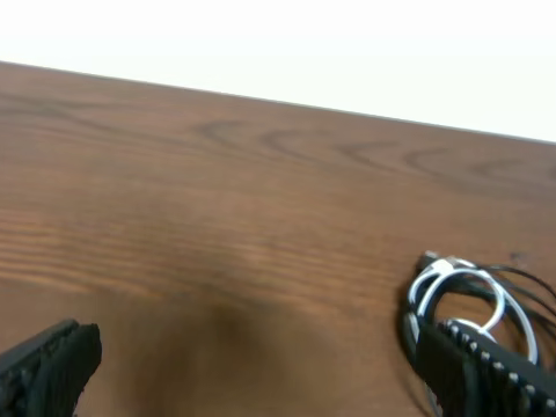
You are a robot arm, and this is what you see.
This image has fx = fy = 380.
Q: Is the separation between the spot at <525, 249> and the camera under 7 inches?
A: no
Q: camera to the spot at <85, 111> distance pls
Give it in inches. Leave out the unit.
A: 18.5
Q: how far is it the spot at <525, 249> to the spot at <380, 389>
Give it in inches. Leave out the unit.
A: 10.8
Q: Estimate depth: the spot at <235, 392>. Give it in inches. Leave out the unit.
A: 11.0
